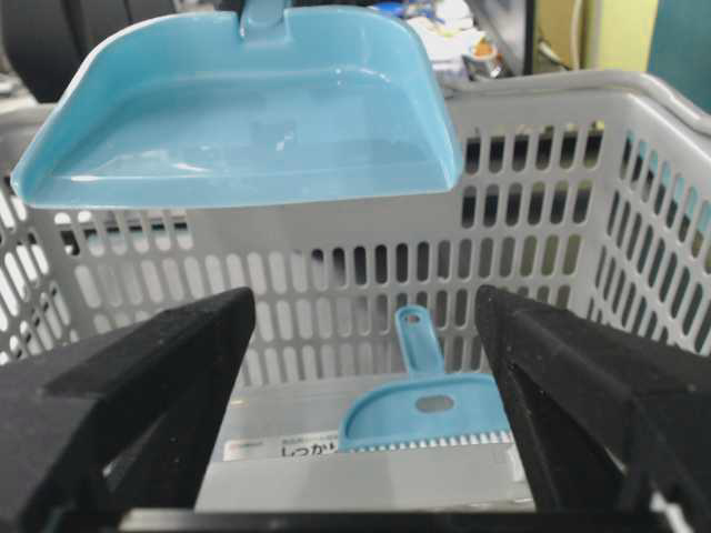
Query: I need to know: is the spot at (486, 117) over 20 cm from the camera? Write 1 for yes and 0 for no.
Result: 1
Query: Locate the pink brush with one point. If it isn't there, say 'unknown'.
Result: unknown
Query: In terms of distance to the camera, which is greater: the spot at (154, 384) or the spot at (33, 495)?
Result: The spot at (154, 384)
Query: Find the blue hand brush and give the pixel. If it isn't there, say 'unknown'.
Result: (428, 410)
